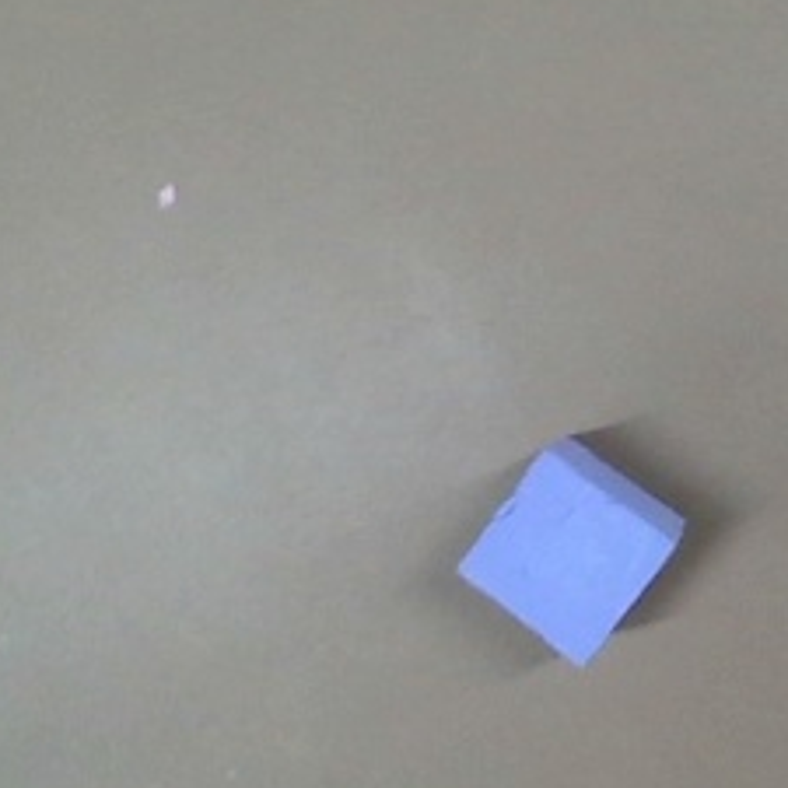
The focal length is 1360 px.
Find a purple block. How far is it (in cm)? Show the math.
Pixel: (576, 548)
Edges: (507, 502), (637, 597)
Span in pixels = √((637 - 507)² + (597 - 502)²) = 161 px
Actual span ≈ 5.9 cm
Distance = focal length · actual span / span in pixels = 1360 · 5.9 / 161 = 49.8 cm
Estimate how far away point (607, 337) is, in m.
0.55
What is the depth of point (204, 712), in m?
0.58
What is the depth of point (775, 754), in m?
0.56
